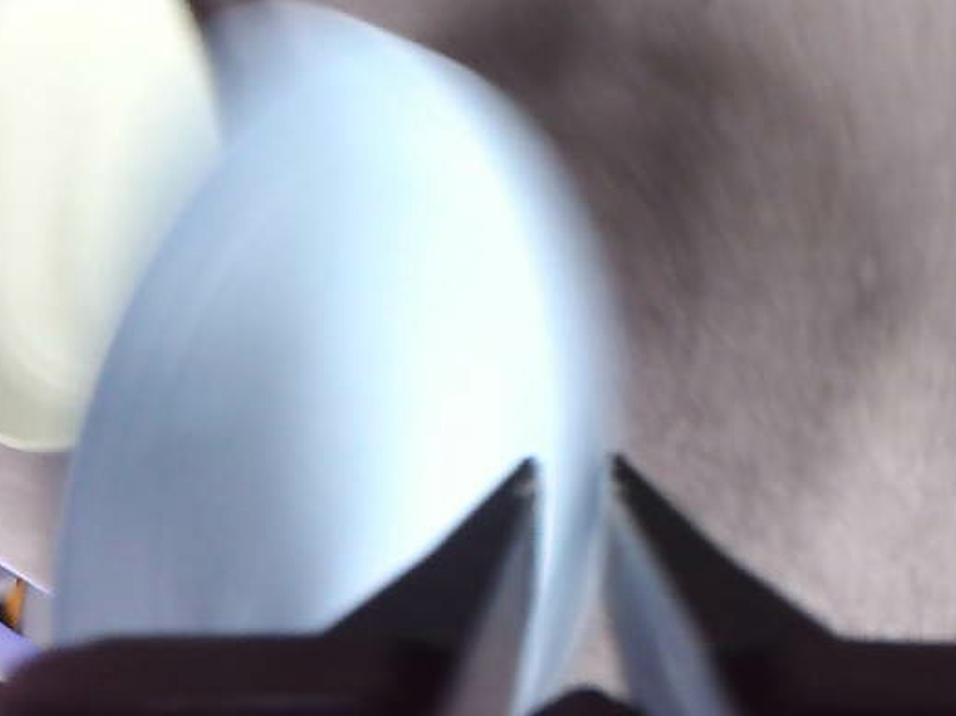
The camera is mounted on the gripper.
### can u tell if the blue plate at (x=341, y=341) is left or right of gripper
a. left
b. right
a

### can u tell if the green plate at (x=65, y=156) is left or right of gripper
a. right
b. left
b

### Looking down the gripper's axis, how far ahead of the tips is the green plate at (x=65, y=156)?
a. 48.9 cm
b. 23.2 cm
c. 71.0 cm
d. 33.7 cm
b

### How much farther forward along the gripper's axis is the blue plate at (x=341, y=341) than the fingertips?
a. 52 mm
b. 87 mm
b

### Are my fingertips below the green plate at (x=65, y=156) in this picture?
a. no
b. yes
b

